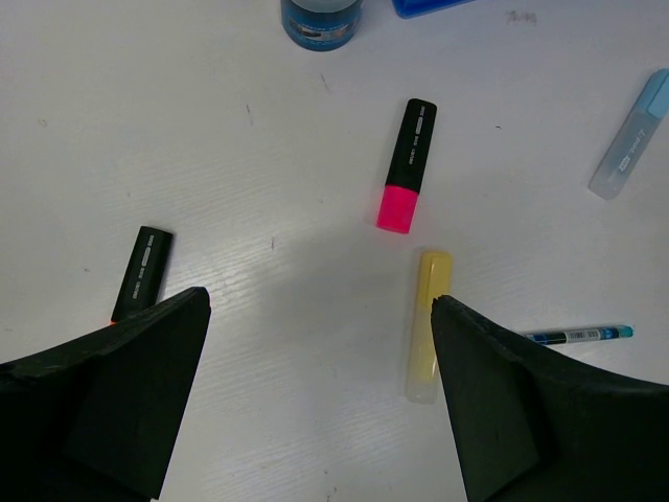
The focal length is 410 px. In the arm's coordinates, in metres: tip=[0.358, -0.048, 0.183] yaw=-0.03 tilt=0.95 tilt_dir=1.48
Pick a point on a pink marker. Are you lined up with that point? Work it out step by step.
Pink marker: at (407, 168)
Going straight down, the gripper lands at: (309, 290)
Offset right in the picture ≈ 0.072 m
Offset up in the picture ≈ 0.093 m
Picture right, in the arm's axes = (cos(yaw), sin(yaw)) = (cos(-0.03), sin(-0.03)) = (1.000, -0.030)
Picture up, in the arm's axes = (-sin(yaw), cos(yaw)) = (0.030, 1.000)
Move = offset right · picture right + offset up · picture up = 0.072 · (1.000, -0.030) + 0.093 · (0.030, 1.000) = (0.075, 0.091) m
New position = tip + move = (0.358, -0.048) + (0.075, 0.091) = (0.433, 0.043) m
Length of the move = √(0.075² + 0.091²) = 0.118 m
Lined up (within 0.02 m)? 0.118 ≥ 0.02, so no
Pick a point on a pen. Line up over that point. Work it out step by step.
Pen: at (577, 335)
Going straight down, the gripper lands at: (309, 290)
Offset right in the picture ≈ 0.218 m
Offset up in the picture ≈ -0.035 m
Picture right, in the arm's axes = (cos(yaw), sin(yaw)) = (cos(-0.03), sin(-0.03)) = (1.000, -0.030)
Picture up, in the arm's axes = (-sin(yaw), cos(yaw)) = (0.030, 1.000)
Move = offset right · picture right + offset up · picture up = 0.218 · (1.000, -0.030) + (-0.035) · (0.030, 1.000) = (0.217, -0.042) m
New position = tip + move = (0.358, -0.048) + (0.217, -0.042) = (0.575, -0.090) m
Length of the move = √(0.217² + (-0.042)²) = 0.221 m
Lined up before the move (within 0.02 m)? 0.221 ≥ 0.02, so no
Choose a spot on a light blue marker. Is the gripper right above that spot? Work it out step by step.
Light blue marker: at (629, 137)
Going straight down, the gripper lands at: (309, 290)
Offset right in the picture ≈ 0.260 m
Offset up in the picture ≈ 0.127 m
Picture right, in the arm's axes = (cos(yaw), sin(yaw)) = (cos(-0.03), sin(-0.03)) = (1.000, -0.030)
Picture up, in the arm's axes = (-sin(yaw), cos(yaw)) = (0.030, 1.000)
Move = offset right · picture right + offset up · picture up = 0.260 · (1.000, -0.030) + 0.127 · (0.030, 1.000) = (0.264, 0.119) m
New position = tip + move = (0.358, -0.048) + (0.264, 0.119) = (0.622, 0.071) m
Length of the move = √(0.264² + 0.119²) = 0.290 m
Lined up (within 0.02 m)? 0.290 ≥ 0.02, so no
